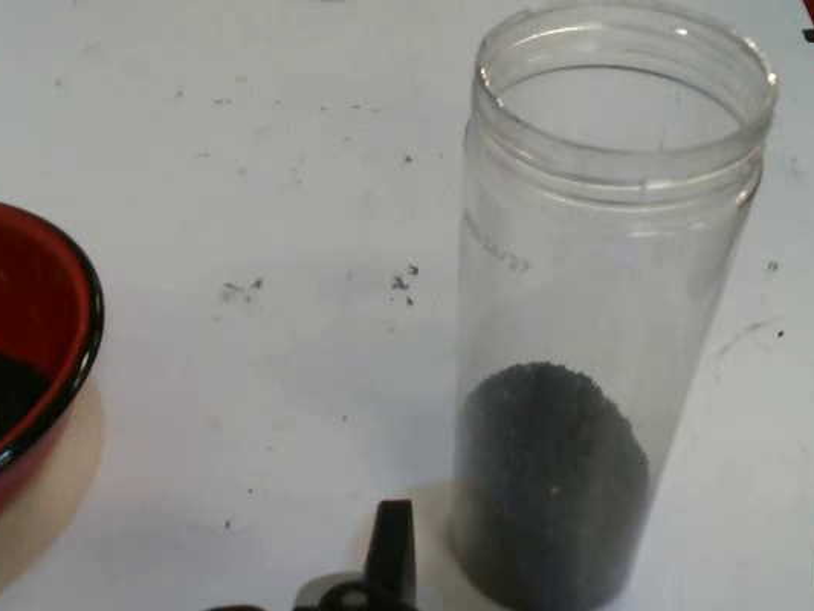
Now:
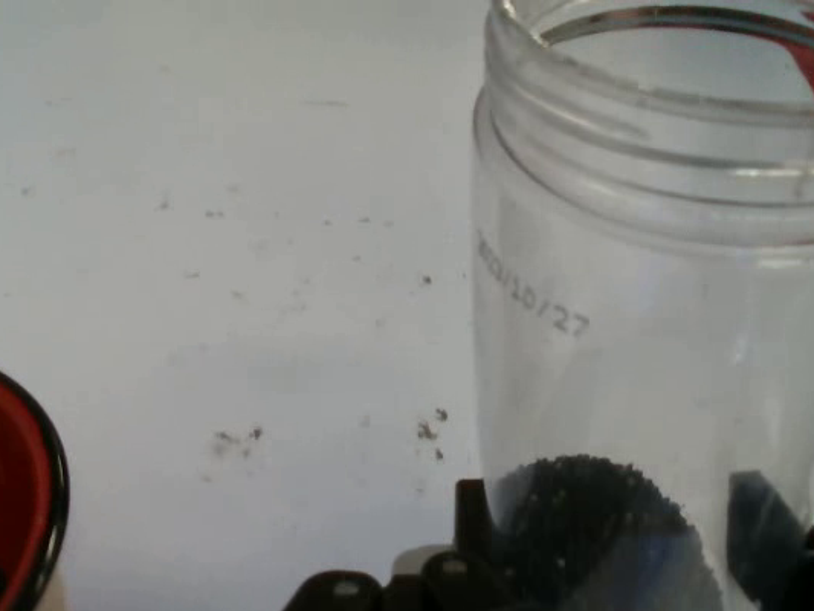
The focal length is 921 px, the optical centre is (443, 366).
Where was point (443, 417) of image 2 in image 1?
[415, 272]
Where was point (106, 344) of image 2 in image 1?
[132, 212]
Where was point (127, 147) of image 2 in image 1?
[147, 42]
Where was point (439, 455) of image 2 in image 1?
[409, 302]
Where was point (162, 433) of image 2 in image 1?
[180, 283]
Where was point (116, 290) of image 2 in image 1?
[140, 168]
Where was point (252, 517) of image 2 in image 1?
[254, 348]
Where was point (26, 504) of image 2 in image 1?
[72, 323]
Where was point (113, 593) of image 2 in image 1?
[143, 402]
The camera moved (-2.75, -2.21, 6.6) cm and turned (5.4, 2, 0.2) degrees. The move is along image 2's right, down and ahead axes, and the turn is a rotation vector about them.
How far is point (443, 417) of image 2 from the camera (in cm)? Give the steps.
Match in image 1: (415, 272)
Lens distortion: small
Corrected for the turn = (415, 272) rotated by (-5.4, -2, -0.2) degrees = (383, 359)
Disparity in x = 383 - 443 = -60 px
Pixels from centre = 383 - 443 = -60 px
Depth = (focal length * move right - pixels from centre * move ahead) / disparity = (921 * (-2.75) - (-60) * 6.6) / (-60) = (-2532.75 - (-396)) / (-60) = -2136.75 / (-60) = 35.6 cm
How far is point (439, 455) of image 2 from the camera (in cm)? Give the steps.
Match in image 1: (409, 302)
Lens distortion: small
Corrected for the turn = (409, 302) rotated by (-5.4, -2, -0.2) degrees = (377, 389)
Disparity in y = 389 - 455 = -66 px
Pixels from centre = 389 - 366 = 23 px
Depth = (focal length * move down - pixels from centre * move ahead) / disparity = (921 * (-2.21) - 23 * 6.6) / (-66) = (-2035.41 - 151.8) / (-66) = -2187.21 / (-66) = 33.1 cm
